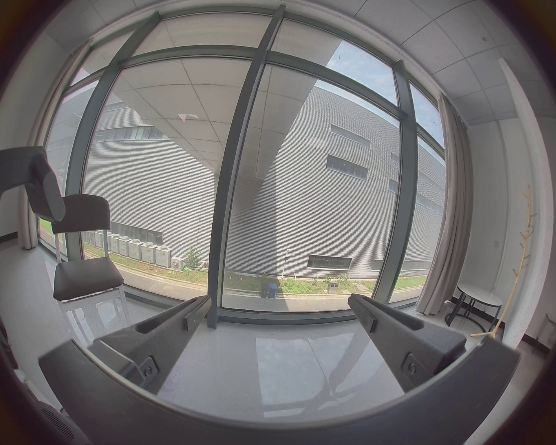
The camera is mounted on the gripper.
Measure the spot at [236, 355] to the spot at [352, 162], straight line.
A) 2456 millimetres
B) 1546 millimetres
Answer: B
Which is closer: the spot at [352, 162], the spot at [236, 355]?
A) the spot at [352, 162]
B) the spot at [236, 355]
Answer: B
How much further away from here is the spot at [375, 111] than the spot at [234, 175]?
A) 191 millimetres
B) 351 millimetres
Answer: A
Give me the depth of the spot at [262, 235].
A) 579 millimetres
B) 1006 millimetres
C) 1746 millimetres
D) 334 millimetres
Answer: B
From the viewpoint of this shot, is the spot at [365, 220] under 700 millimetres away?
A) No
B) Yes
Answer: A
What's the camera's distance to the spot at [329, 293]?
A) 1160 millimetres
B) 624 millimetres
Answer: A
